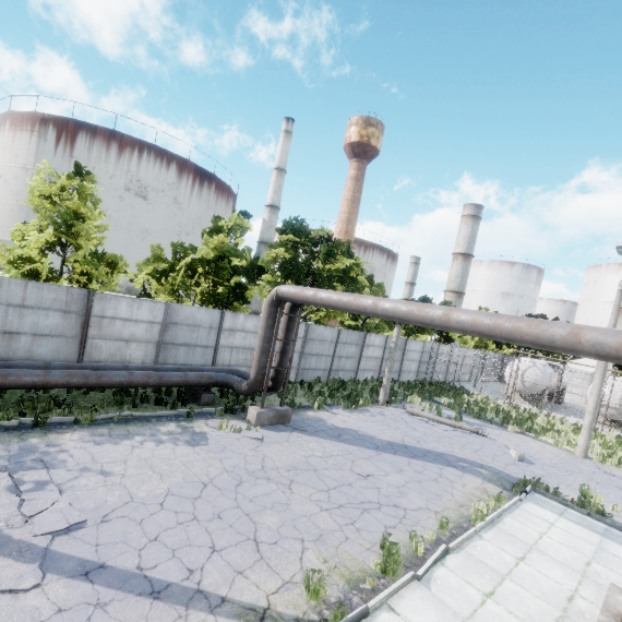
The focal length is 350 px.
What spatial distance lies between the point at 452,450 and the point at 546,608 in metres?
8.32

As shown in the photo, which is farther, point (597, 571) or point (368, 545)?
point (597, 571)

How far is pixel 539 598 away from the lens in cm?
683

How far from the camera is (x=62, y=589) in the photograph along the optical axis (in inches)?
191

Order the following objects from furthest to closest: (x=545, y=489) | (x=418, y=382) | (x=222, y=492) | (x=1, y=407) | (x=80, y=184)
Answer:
1. (x=418, y=382)
2. (x=80, y=184)
3. (x=545, y=489)
4. (x=1, y=407)
5. (x=222, y=492)

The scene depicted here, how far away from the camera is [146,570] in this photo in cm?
549

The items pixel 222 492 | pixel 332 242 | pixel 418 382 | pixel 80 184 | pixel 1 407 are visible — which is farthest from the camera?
pixel 418 382

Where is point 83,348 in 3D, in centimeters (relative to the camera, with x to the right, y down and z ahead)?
(-889, 149, 1329)

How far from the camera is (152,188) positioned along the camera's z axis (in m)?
71.1

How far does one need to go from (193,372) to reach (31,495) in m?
7.24

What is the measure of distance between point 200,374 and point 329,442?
18.6ft

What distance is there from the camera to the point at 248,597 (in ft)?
17.7

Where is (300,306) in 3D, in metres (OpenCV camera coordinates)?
(-0.43, -0.17, 13.72)

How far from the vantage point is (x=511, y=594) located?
6.77 m

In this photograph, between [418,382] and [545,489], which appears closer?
[545,489]

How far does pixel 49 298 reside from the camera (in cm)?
1240

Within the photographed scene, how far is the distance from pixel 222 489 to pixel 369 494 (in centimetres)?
402

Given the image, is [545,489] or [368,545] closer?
[368,545]

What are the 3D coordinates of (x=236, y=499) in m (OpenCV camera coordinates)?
(-1.76, 4.42, 7.98)

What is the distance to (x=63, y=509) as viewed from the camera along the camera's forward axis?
20.9 feet

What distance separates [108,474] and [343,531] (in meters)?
5.56

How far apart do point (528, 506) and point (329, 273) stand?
14.7m

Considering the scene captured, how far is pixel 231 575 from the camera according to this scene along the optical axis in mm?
5758
